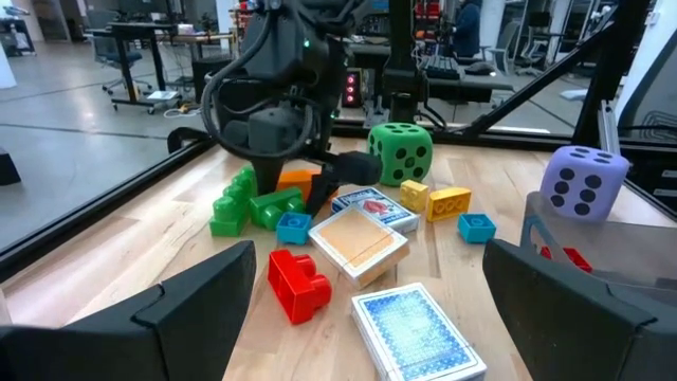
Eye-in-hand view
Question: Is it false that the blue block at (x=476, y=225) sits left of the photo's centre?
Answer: Yes

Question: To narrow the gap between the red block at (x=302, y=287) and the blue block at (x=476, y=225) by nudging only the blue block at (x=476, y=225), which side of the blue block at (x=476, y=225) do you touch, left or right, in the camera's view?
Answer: Right

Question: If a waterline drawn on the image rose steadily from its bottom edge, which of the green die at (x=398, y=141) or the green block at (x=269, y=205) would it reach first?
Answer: The green block

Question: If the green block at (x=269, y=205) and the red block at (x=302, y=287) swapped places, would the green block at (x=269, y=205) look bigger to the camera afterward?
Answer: Yes

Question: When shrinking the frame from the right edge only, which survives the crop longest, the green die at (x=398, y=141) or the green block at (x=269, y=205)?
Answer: The green block

